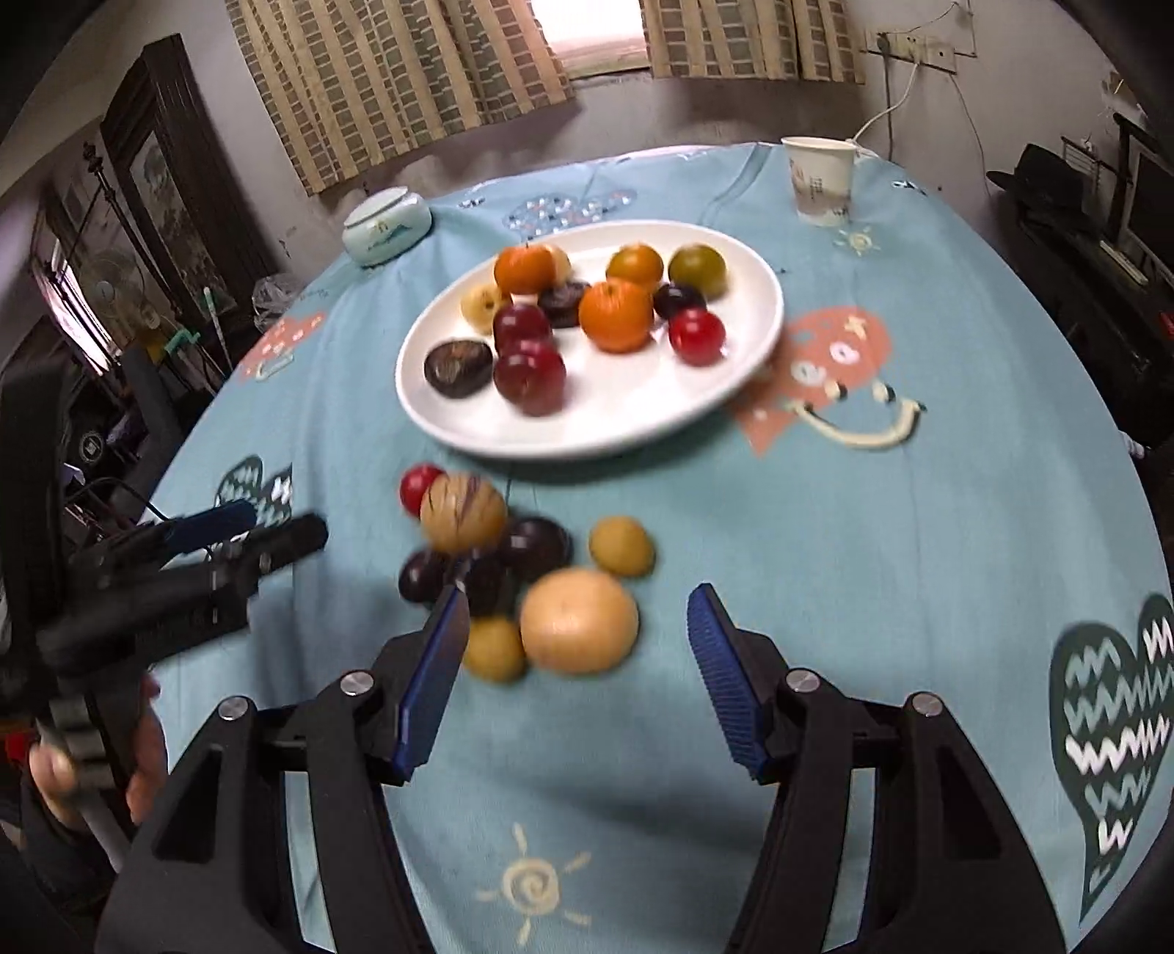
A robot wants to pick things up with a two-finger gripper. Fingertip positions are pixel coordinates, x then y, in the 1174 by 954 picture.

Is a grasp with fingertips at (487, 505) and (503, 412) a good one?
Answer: No

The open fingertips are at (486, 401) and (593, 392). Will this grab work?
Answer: Yes

